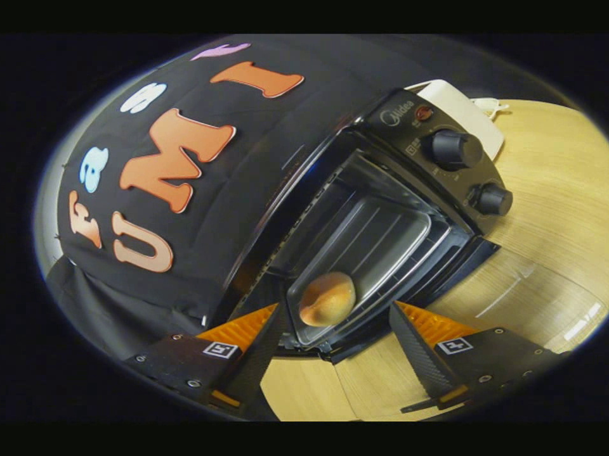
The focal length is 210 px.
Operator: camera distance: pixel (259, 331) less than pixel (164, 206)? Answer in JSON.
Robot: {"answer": true}
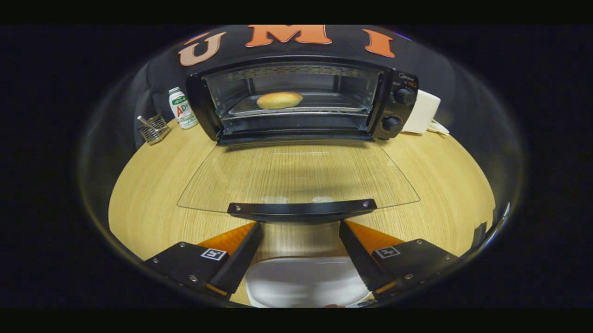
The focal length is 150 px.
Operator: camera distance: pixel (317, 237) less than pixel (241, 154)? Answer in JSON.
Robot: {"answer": true}
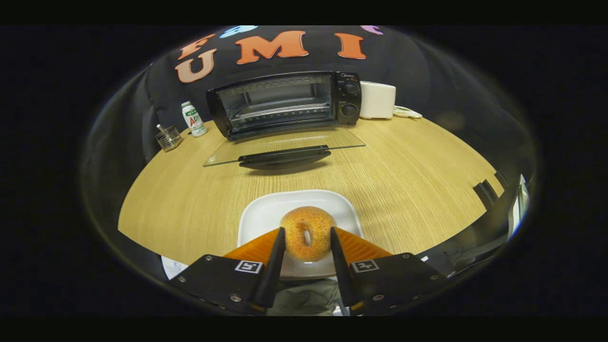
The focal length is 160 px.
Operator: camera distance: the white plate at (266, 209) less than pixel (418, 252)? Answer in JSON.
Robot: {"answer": false}
